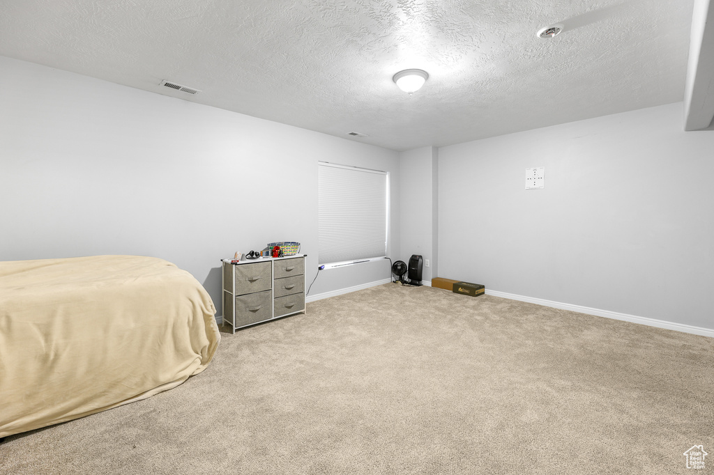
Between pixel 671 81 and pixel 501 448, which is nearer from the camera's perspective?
pixel 501 448

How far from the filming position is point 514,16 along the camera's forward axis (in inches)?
75.5

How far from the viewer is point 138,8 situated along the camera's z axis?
6.11 ft

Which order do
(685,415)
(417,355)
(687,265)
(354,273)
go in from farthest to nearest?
1. (354,273)
2. (687,265)
3. (417,355)
4. (685,415)

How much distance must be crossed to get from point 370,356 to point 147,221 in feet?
8.25

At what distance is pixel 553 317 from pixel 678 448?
2247 mm

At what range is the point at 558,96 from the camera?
124 inches

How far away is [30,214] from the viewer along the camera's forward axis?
2.55 metres

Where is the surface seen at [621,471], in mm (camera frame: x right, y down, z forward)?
(1233, 1090, 1463)

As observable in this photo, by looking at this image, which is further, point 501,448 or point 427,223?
point 427,223

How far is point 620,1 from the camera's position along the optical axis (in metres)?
1.77

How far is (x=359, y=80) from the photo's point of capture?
281cm

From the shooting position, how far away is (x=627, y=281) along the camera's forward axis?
12.0ft

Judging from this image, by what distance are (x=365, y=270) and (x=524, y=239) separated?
96.3 inches

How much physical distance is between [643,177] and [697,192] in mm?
462

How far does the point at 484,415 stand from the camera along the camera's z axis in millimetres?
1888

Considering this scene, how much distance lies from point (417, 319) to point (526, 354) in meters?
1.22

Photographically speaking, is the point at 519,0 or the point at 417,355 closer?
the point at 519,0

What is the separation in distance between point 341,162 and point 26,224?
138 inches

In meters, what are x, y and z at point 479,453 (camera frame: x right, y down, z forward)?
(0.61, 1.09, 1.57)

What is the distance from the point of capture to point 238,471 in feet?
4.78

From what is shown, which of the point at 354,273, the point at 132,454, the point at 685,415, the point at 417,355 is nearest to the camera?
the point at 132,454

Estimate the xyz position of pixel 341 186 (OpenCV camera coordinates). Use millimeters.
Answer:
(-246, -803, 4922)
